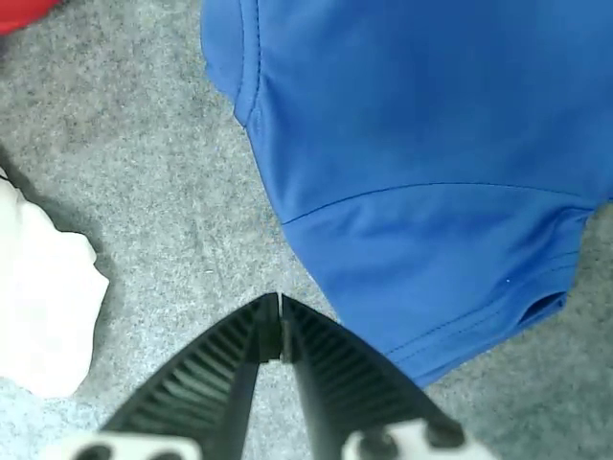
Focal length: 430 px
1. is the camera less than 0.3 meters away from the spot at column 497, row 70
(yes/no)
yes
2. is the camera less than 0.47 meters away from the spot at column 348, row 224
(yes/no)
yes
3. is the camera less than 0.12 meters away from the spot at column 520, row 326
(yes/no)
no
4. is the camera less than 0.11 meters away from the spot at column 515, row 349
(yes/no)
no
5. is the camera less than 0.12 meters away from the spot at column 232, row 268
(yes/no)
no
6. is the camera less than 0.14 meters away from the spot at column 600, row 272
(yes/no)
no
